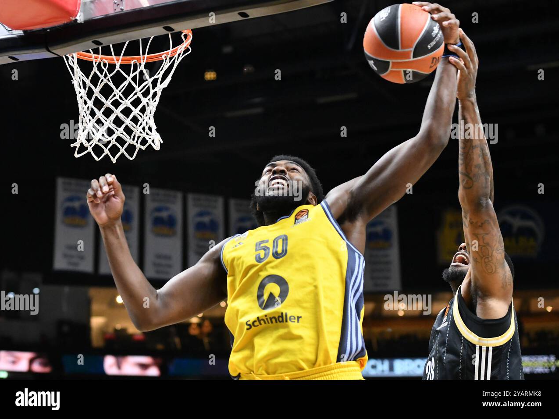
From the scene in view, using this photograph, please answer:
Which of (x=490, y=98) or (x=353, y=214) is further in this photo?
(x=490, y=98)

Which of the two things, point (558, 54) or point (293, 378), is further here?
point (558, 54)

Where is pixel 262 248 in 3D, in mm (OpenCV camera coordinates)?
(-70, 160, 2674)

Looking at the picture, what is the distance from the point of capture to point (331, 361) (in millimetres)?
2436

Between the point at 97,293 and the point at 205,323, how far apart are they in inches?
77.3

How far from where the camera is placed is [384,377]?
1081cm

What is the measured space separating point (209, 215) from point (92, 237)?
6.33ft

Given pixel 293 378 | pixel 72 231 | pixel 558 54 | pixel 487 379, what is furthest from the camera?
pixel 72 231

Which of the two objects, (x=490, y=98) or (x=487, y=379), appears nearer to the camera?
(x=487, y=379)

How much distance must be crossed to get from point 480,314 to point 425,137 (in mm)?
935

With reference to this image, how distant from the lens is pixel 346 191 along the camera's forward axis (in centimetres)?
275

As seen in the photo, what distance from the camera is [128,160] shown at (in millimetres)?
10941

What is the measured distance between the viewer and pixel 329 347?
2418 mm

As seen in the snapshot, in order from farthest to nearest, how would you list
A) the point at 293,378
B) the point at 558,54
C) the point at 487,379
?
the point at 558,54, the point at 487,379, the point at 293,378

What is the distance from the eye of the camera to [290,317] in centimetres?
245

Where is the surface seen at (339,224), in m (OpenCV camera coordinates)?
(0.25, 0.06, 2.72)

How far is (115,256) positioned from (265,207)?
2.19 feet

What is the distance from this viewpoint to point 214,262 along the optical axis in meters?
2.95

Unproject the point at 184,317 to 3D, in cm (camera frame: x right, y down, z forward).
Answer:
(-42, 48, 289)

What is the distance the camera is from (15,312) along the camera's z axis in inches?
409

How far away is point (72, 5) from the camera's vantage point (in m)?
3.11

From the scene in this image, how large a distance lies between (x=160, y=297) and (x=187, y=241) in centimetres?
818

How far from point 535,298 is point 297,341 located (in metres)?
9.97
